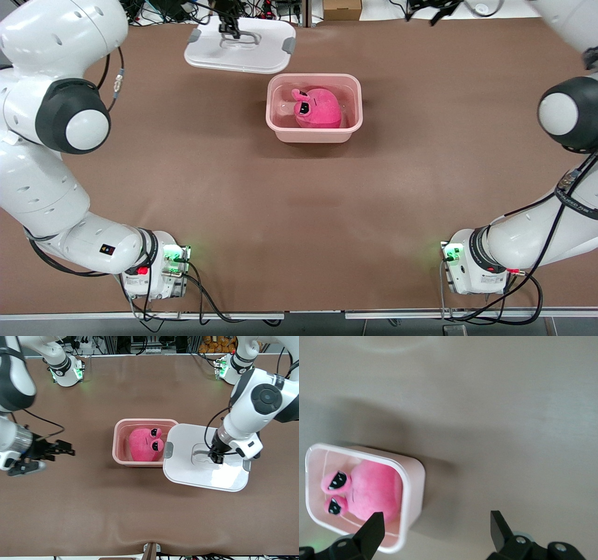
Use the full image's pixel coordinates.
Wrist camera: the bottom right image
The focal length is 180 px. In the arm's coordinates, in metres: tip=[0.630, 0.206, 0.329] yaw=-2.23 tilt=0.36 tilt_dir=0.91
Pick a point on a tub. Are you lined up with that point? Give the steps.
Tub: at (411, 489)
Where the gripper would land: (488, 457)
Error right in the image ≈ -0.163 m
Error up in the image ≈ -0.067 m
Image right, in the arm's axes = (cos(yaw), sin(yaw)) = (cos(-2.23), sin(-2.23)) = (-0.612, -0.790)
Image up, in the arm's axes = (-sin(yaw), cos(yaw)) = (0.790, -0.612)
Move = error right · image right + error up · image up = -0.163 · (-0.612, -0.790) + (-0.067) · (0.790, -0.612) = (0.047, 0.170) m
New position = tip + move = (0.630, 0.206) + (0.047, 0.170) = (0.677, 0.376) m
Length of the move = √(0.047² + 0.170²) = 0.176 m
Lined up (within 0.02 m)? 0.176 ≥ 0.02, so no
